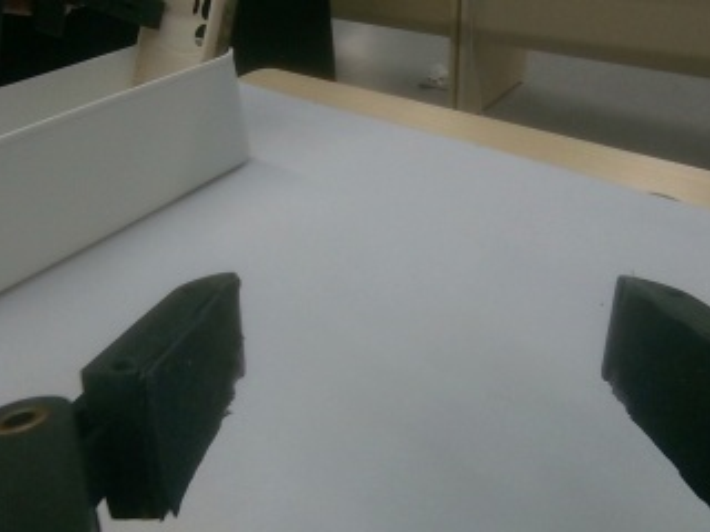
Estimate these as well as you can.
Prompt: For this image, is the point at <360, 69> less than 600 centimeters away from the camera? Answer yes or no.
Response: Yes

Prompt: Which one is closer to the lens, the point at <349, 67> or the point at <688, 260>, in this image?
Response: The point at <688, 260>

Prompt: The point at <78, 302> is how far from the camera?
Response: 31.8 centimeters

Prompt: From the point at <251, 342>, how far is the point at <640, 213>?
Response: 27.7 centimeters

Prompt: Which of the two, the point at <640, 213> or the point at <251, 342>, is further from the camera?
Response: The point at <640, 213>

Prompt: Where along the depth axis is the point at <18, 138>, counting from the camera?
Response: 29.8 centimeters

